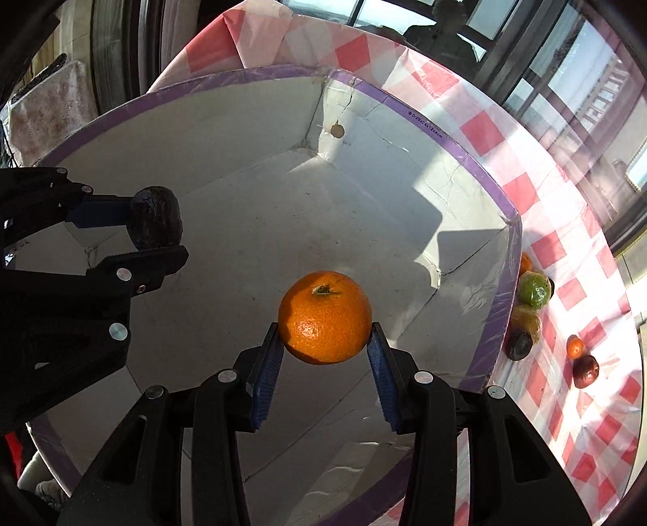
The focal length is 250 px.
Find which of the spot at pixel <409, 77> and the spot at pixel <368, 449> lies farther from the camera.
the spot at pixel <409, 77>
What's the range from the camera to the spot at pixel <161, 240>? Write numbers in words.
eleven centimetres
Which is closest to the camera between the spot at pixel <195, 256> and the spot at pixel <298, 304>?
the spot at pixel <298, 304>
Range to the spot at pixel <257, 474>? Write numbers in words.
thirteen centimetres
